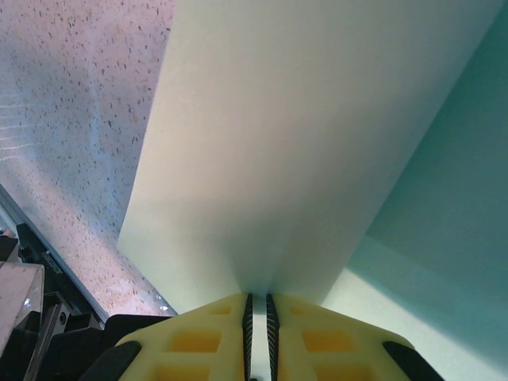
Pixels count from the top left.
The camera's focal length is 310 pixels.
Q: Distance, please: fingertips to the paper at 302,143.
A: 50 millimetres.
